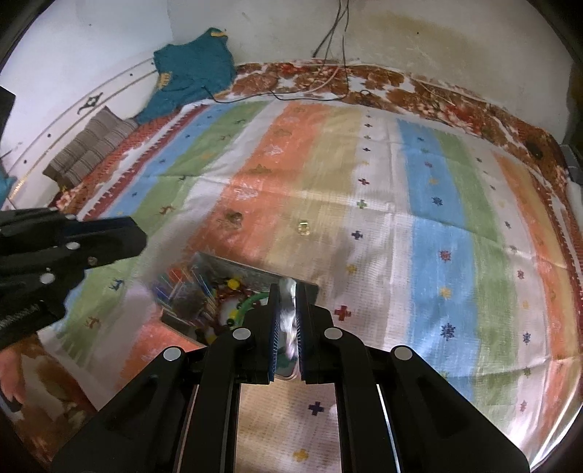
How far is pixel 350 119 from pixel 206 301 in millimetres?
536

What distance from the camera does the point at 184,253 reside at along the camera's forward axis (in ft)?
0.99

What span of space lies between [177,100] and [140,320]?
82.6cm

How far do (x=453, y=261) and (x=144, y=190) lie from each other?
595mm

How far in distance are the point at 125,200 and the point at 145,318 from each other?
12.03 inches

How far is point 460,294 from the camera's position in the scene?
0.24m

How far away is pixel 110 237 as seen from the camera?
0.299 feet

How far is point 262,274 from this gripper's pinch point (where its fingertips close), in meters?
0.09

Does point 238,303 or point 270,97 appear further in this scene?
point 270,97

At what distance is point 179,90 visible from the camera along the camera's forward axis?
0.68 metres

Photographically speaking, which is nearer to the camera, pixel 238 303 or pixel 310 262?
pixel 238 303

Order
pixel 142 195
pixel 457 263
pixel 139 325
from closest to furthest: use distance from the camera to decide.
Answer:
pixel 139 325
pixel 457 263
pixel 142 195

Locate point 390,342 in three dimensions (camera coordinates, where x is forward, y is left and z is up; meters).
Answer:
(0.214, -0.112, -0.117)

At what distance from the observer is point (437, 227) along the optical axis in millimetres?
303

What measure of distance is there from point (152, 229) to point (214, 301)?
188mm

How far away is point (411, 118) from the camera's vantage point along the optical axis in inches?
20.90

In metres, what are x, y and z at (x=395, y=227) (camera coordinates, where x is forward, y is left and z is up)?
(0.309, -0.156, 0.015)

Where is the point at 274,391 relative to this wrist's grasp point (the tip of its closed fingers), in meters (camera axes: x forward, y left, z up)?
(0.065, 0.018, -0.125)

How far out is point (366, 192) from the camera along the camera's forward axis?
0.35 meters

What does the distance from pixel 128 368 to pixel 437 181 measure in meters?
0.59

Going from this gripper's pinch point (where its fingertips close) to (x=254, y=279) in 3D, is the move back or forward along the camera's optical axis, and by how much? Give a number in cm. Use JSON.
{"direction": "forward", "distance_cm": 10.7}

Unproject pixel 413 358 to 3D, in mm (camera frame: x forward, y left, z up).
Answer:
(60, -42, -41)

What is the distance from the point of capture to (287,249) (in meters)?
0.31

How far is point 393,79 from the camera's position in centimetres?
63.2

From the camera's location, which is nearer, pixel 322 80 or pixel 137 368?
pixel 137 368

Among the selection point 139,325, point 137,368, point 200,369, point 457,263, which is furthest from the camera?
point 457,263

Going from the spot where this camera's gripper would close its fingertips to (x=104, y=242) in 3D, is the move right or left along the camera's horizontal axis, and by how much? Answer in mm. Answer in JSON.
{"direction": "left", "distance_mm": 98}
